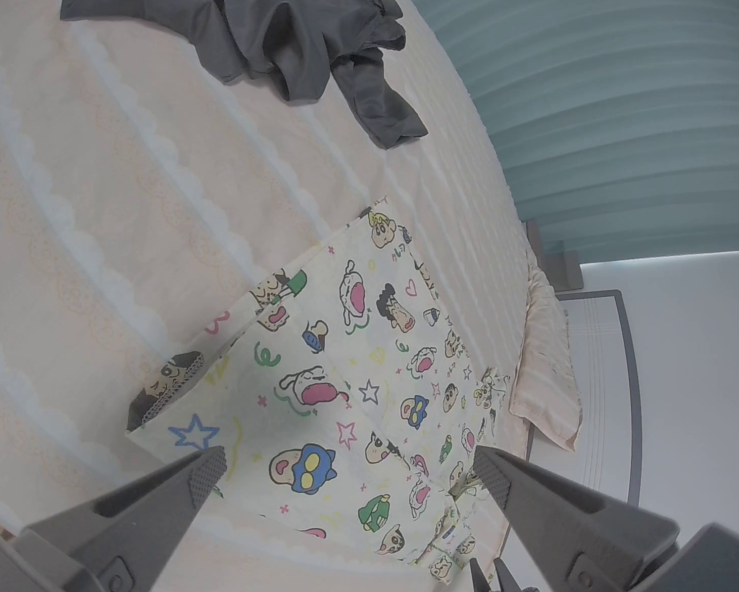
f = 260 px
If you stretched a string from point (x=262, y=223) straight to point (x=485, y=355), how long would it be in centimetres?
That's roughly 49.2 cm.

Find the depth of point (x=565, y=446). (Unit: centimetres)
About 73.3 cm from the camera.

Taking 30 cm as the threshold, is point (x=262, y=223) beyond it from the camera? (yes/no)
no

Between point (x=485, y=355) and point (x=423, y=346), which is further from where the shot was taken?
point (x=485, y=355)

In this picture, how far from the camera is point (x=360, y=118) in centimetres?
Approximately 29.4 cm.

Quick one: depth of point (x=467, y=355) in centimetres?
I'd say 42.4 cm.

